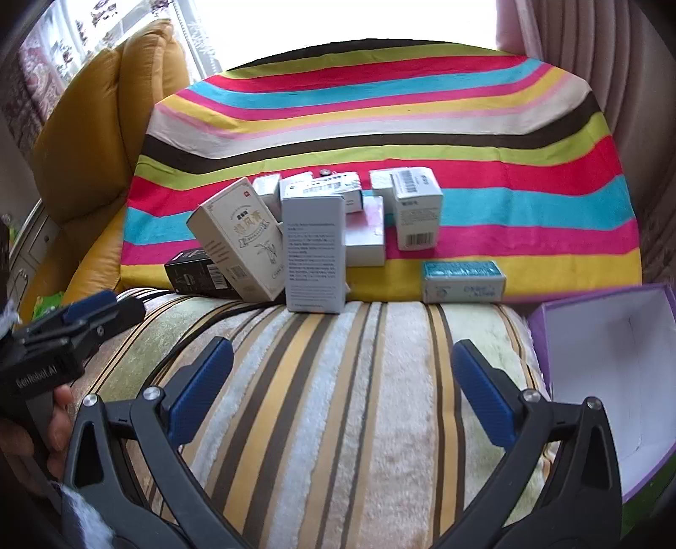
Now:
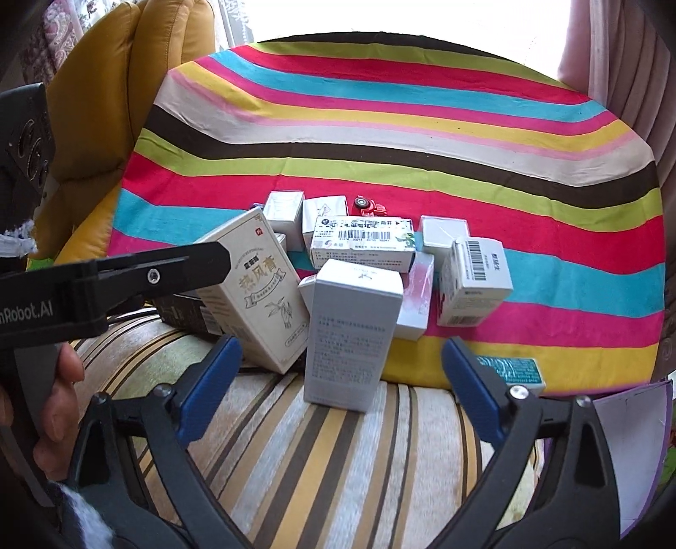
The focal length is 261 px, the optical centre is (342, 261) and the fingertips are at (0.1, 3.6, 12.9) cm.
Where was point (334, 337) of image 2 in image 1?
[300, 239]
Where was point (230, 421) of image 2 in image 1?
[227, 332]
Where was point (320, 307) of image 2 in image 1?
[287, 218]
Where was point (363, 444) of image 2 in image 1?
[336, 331]
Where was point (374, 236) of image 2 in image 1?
[329, 187]
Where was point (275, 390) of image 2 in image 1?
[265, 311]
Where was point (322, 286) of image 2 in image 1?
[286, 203]
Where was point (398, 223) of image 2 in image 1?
[346, 175]
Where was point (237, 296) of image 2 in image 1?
[233, 238]
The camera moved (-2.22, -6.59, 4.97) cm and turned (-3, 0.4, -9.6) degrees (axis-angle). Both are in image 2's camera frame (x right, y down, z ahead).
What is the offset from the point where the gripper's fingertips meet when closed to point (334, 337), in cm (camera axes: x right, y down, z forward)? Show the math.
In image 1: (300, 239)
Lens distortion: small
Without the rotation = (300, 239) rotated by (3, -0.4, 9.6) degrees = (303, 218)
Shift in y = 218 - 337 = -119 px
Pixels from centre = 218 - 261 = -43 px
Depth = (focal length * move down - pixels from centre * move ahead) / shift = (261 * (-6.59) - (-43) * 4.97) / (-119) = (-1719.99 - (-213.71)) / (-119) = -1506.28 / (-119) = 12.7 cm
Right of the camera = (x - centre x) * depth / focal length = (334 - 342) * 12.7 / 261 = -0.4 cm
Down from the camera = (y - centre y) * depth / focal length = (337 - 261) * 12.7 / 261 = 3.7 cm
Offset = (right, down, depth) - fingertips = (-0.4, 3.7, 12.7) - (0.1, 3.6, 12.9) = (-0.5, 0.1, -0.2) cm
Would the fingertips close on that exact spot? yes
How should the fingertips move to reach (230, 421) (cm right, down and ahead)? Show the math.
In image 1: (227, 332)
Lens distortion: too large to triangulate
Depth ≈ 11.7 cm
Right of the camera ≈ -6.4 cm
Down from the camera ≈ 9.0 cm
Offset = (right, down, depth) - fingertips = (-6.4, 9.0, 11.7) - (0.1, 3.6, 12.9) = (-6.5, 5.4, -1.2) cm
Would the fingertips close on that exact spot? no
